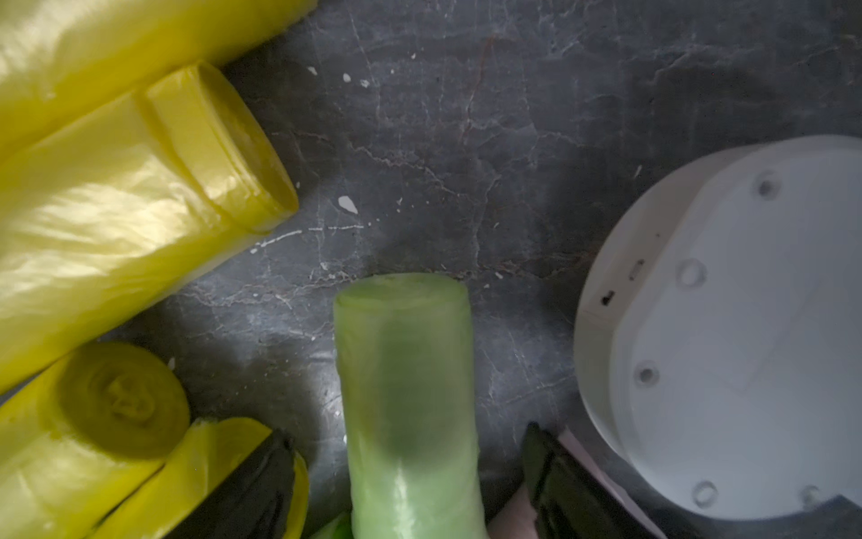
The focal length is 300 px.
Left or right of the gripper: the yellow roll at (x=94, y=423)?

Left.

